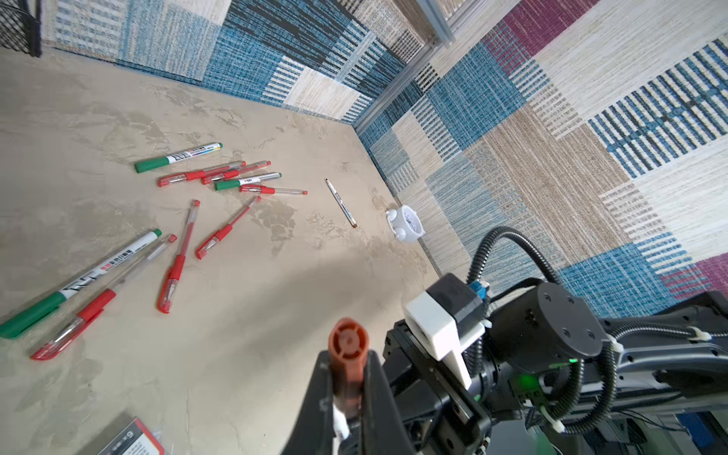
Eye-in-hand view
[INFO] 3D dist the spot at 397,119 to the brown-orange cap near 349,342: 90.5 centimeters
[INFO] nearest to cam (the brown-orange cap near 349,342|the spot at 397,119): the brown-orange cap near 349,342
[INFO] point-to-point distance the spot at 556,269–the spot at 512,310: 62.0 centimeters
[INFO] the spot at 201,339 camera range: 29.6 centimeters
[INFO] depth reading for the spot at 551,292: 22.0 centimeters
